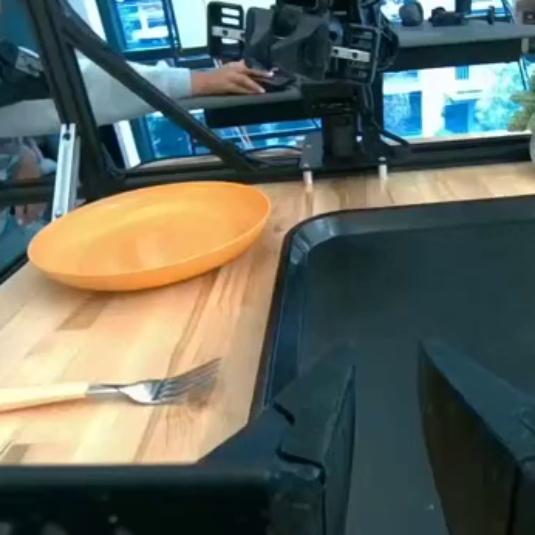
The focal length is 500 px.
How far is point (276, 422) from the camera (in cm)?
6.7
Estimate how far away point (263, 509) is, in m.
0.03
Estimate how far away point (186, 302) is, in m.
0.45
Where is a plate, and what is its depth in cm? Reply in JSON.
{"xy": [143, 240], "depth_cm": 57.3}
